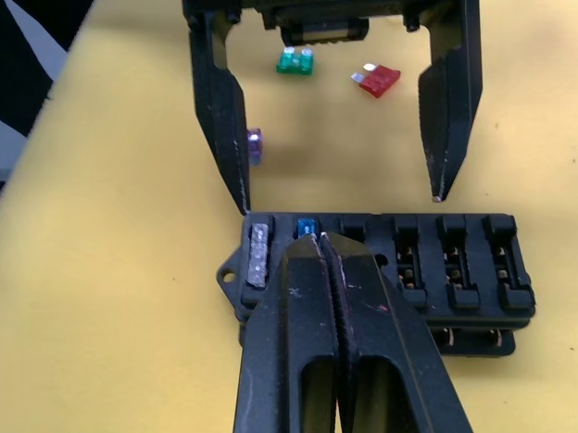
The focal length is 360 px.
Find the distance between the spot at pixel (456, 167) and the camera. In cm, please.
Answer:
12.6
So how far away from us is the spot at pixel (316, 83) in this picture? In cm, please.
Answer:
17.9
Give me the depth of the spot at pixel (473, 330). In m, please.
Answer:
0.111
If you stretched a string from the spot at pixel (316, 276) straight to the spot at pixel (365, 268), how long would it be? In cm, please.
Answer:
1.0
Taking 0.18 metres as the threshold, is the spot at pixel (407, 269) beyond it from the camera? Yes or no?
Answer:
No
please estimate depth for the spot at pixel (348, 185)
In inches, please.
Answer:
6.0
